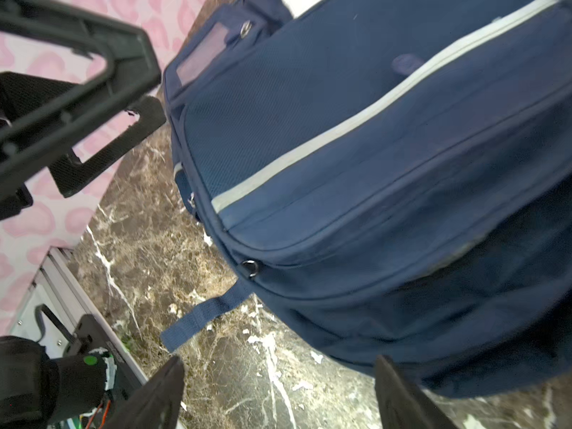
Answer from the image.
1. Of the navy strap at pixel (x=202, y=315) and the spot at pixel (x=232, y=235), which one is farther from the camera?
the navy strap at pixel (x=202, y=315)
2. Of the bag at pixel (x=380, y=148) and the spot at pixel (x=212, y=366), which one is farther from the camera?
the spot at pixel (x=212, y=366)
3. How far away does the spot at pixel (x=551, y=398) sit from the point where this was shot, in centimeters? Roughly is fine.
~16cm
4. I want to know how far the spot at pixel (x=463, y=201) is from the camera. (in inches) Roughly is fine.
~5in
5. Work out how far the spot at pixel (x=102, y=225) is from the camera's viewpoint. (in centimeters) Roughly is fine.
~43cm
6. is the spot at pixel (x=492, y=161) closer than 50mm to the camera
no
